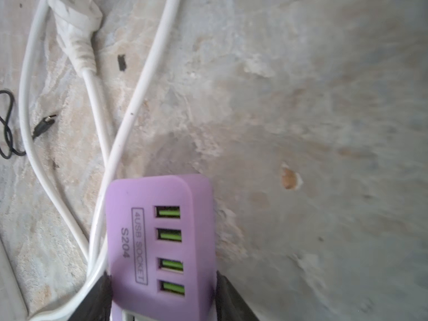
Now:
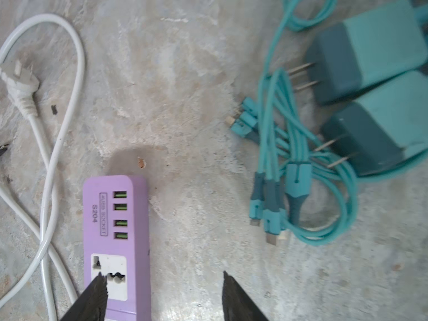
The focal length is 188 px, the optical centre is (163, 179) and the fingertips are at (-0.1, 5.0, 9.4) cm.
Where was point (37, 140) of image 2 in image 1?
[93, 112]
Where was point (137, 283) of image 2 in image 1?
out of view
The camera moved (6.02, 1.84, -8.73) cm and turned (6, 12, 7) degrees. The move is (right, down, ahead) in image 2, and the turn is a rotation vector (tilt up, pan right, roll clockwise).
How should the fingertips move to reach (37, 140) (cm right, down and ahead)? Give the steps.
Match in image 1: (93, 112)
Lens distortion: small
Without the rotation = (93, 112) rotated by (-6, -12, -7) degrees = (39, 139)
Disparity in x = 39 - 37 = 2 px, too small to triangulate
Depth by eye: about 20.4 cm
Right of the camera: about -13.6 cm
Down from the camera: about -4.0 cm
Offset = (right, down, depth) - fingertips = (-13.6, -4.0, 20.4) - (-0.1, 5.0, 9.4) = (-13.5, -9.0, 11.0) cm
Between the fingers? no
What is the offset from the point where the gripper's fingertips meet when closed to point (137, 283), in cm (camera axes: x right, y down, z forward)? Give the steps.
Match in image 1: out of view, so can't triangulate
Depth by eye: about 15.3 cm
Right of the camera: about -2.0 cm
Down from the camera: about 7.9 cm
Offset = (right, down, depth) - fingertips = (-2.0, 7.9, 15.3) - (-0.1, 5.0, 9.4) = (-1.9, 2.9, 5.9) cm
Between the fingers? no
